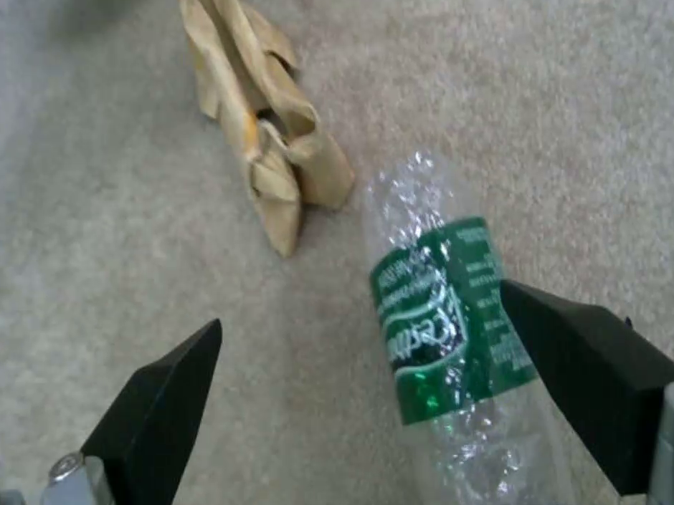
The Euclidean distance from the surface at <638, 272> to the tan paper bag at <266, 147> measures 20.7 centimeters.
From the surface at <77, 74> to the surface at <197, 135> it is 14.6 centimeters.
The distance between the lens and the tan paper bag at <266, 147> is 19.3 centimeters.
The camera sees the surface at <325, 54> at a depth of 27.4 centimeters.
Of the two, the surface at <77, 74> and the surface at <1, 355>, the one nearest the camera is the surface at <1, 355>.
